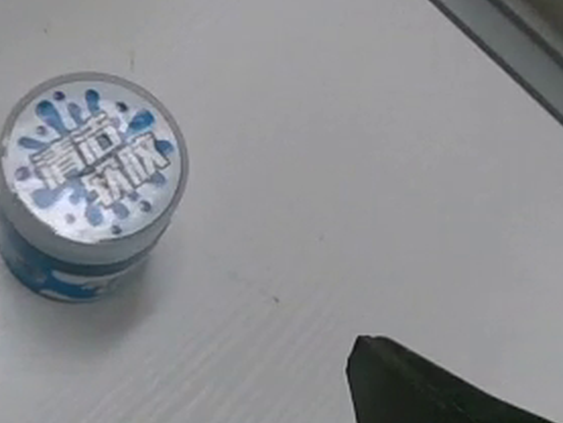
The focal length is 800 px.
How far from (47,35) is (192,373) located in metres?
0.16

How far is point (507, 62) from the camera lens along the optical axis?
1.451 feet

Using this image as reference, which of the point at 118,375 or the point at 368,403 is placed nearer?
the point at 368,403

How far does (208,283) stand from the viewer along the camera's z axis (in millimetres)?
331

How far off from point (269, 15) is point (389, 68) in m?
0.06

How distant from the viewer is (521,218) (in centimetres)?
39.7

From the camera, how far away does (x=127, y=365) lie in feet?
1.01

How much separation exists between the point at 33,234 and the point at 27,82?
107mm

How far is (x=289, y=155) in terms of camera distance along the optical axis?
366 millimetres

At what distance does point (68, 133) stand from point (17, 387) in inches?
4.02

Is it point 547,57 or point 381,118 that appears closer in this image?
point 381,118

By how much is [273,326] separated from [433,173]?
11.2cm

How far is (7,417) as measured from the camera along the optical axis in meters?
0.28

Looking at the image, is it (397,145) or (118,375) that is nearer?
(118,375)

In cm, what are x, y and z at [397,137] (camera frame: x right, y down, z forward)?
(5.3, -3.4, 39.0)

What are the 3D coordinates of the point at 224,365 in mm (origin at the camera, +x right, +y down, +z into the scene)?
(-23, 62, 321)

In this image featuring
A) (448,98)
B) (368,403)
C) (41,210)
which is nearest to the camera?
(368,403)

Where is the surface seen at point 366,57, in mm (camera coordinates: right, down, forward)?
(39, -73, 400)

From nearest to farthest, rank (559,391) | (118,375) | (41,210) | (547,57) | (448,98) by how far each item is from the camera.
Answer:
(41,210), (118,375), (559,391), (448,98), (547,57)

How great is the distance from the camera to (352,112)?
386mm

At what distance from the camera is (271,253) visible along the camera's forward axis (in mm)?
346

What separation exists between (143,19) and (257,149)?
80 millimetres

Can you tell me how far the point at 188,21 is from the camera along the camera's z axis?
373 millimetres
